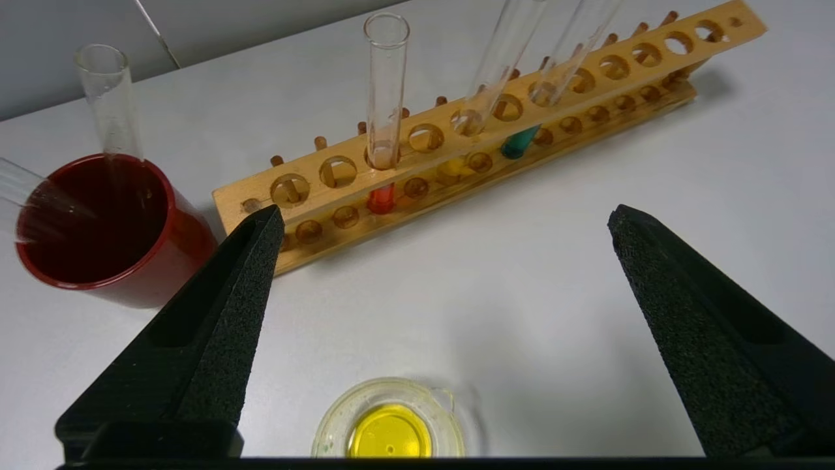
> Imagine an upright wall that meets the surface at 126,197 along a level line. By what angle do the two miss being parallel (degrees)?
around 13°
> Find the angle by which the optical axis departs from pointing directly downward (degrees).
around 21°
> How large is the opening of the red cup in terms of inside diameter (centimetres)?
around 7.4 cm
